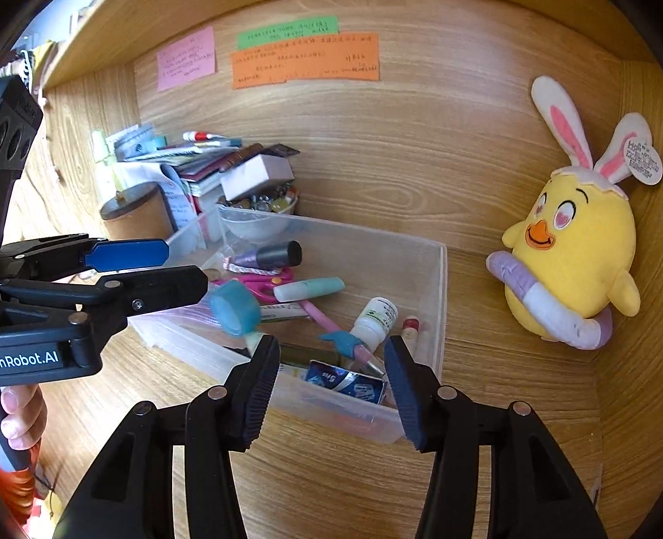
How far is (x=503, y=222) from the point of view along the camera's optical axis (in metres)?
0.288

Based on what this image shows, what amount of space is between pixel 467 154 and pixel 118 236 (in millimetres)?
432

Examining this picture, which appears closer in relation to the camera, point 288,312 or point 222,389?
point 222,389

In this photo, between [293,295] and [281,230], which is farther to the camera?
[281,230]

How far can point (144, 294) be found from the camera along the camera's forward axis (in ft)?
0.280

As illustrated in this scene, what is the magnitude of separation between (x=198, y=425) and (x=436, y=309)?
0.156 metres

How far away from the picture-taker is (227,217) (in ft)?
0.955

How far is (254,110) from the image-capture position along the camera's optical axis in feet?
1.023

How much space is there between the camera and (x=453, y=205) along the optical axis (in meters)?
0.305

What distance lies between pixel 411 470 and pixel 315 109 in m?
0.383

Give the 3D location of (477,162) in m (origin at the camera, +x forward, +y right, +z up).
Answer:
(0.260, 0.173, 0.128)

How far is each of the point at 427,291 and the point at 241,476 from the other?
22.1cm

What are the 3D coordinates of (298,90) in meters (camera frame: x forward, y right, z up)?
(0.279, -0.042, 0.230)

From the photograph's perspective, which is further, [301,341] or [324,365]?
[301,341]

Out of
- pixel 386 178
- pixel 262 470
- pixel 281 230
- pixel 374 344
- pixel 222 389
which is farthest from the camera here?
pixel 386 178

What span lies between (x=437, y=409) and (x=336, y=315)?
0.185 m

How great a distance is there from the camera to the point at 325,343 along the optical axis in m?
0.227

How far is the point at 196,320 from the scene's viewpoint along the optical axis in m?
0.172

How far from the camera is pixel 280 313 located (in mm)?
232

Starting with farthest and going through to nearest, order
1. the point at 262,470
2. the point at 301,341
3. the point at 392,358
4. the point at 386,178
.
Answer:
the point at 386,178, the point at 301,341, the point at 262,470, the point at 392,358

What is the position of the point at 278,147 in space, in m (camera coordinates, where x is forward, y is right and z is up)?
(0.299, -0.066, 0.152)

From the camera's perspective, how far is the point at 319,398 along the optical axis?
0.411 feet

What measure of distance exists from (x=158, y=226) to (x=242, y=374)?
28.4cm
